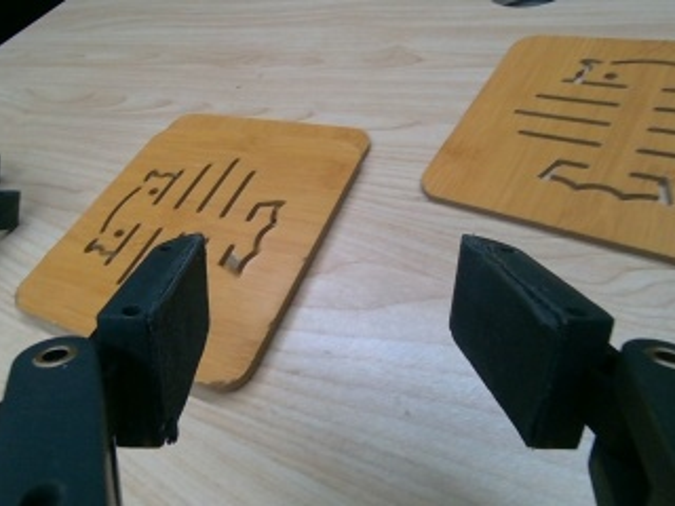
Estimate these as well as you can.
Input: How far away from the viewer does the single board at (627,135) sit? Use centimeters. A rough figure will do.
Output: 21
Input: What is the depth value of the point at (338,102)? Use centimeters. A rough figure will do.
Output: 28
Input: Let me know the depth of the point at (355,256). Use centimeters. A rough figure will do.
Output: 20
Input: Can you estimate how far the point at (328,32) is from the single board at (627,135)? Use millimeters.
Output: 215
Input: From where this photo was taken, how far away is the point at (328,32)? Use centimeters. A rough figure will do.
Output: 34
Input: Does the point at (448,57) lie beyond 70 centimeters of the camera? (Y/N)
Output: N
